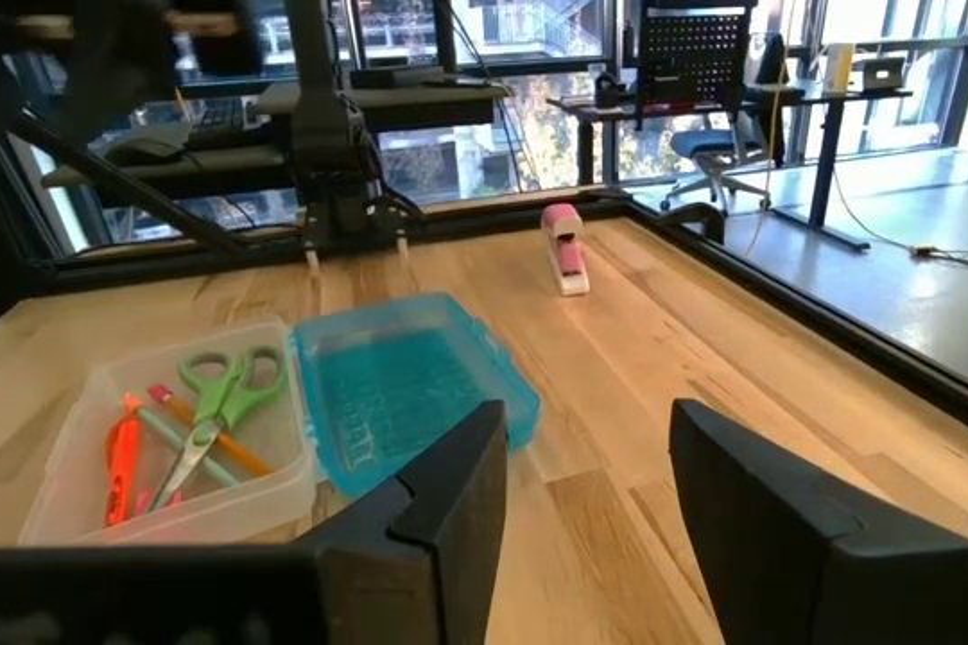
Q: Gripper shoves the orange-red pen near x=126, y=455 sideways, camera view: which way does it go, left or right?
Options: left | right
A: left
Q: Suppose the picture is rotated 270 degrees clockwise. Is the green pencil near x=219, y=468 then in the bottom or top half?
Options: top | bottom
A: bottom
